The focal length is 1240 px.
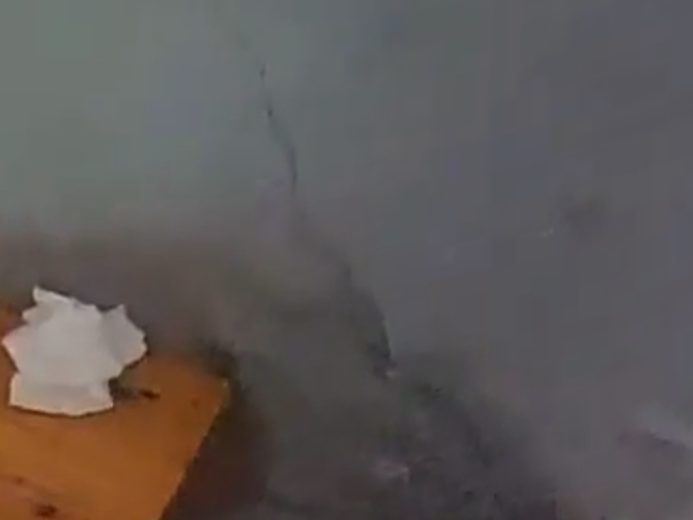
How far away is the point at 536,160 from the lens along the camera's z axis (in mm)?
656

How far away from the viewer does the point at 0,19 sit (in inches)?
22.30

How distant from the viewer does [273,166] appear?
69.7 cm

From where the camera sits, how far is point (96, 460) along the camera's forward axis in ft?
2.438

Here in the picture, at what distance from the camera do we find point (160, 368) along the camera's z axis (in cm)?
79.5

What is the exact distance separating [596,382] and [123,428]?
0.292m

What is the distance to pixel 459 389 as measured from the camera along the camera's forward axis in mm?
754

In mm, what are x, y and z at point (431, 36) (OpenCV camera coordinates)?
(42, -111, 624)

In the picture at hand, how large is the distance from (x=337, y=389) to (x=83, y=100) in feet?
0.833

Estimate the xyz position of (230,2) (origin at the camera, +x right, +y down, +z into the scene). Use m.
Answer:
(-0.053, -0.117, 0.568)

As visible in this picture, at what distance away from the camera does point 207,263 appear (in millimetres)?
764

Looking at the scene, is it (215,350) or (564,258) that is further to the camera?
(215,350)

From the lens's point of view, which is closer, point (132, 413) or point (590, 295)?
point (590, 295)

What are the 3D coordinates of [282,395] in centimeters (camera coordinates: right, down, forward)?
(-4.1, 8.8, 79.9)

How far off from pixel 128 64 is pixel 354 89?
0.390 feet

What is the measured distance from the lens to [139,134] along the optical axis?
66.3 centimetres

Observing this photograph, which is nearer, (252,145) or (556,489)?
(252,145)

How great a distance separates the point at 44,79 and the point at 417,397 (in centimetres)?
30.3

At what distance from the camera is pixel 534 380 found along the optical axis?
73.5 centimetres

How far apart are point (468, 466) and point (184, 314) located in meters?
0.209
